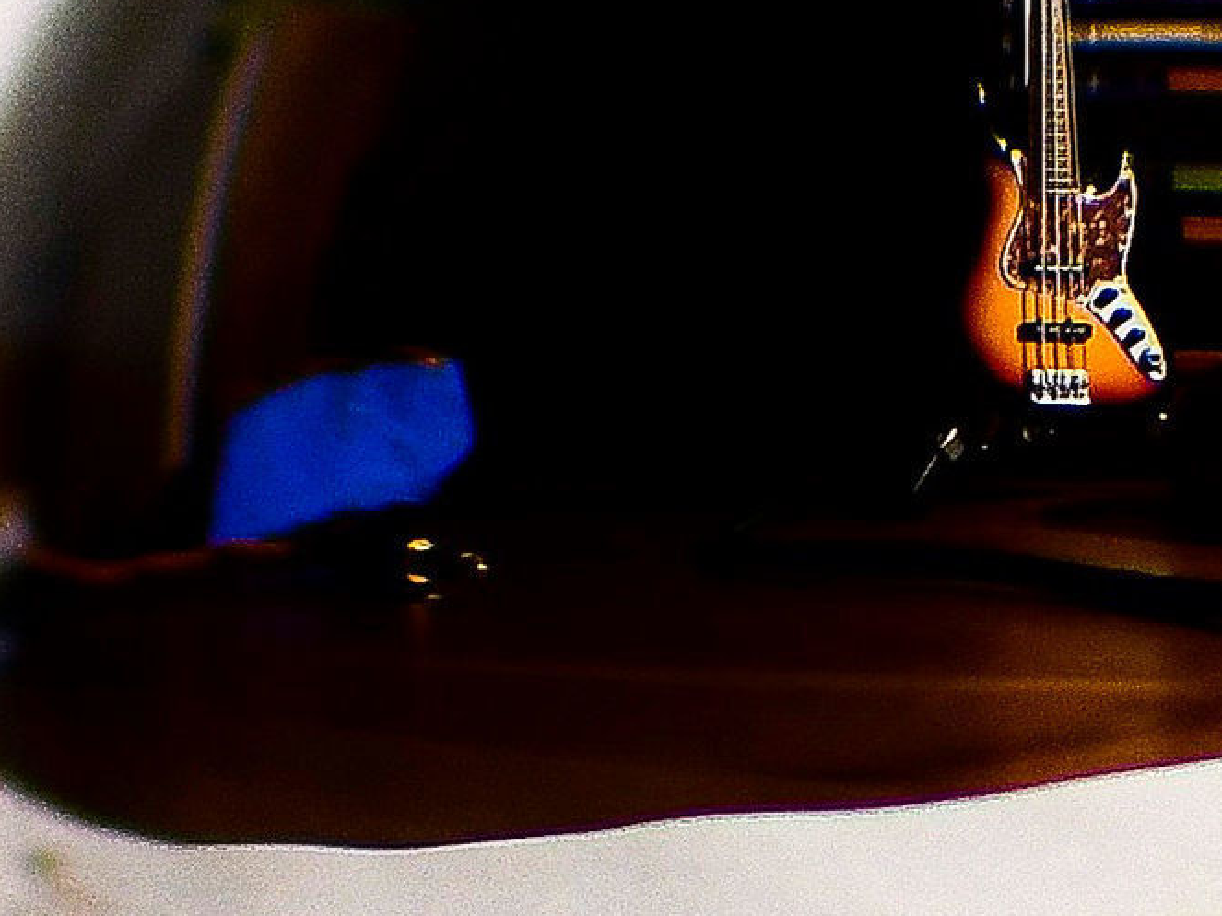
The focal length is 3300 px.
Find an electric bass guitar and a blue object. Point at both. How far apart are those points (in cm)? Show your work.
Electric bass guitar: at (1045, 203), depth ≈ 93.8 cm
Blue object: at (340, 446), depth ≈ 98.6 cm
Difference in the image plane ≈ 22.1 cm
Depth difference = 98.6 − 93.8 = 4.8 cm
Straight-line distance = √(difference in the image plane² + depth difference²) = √(22.1² + 4.8²) = 22.6 cm
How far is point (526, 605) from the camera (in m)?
0.967
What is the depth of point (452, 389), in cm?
97.3
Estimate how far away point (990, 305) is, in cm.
93.8
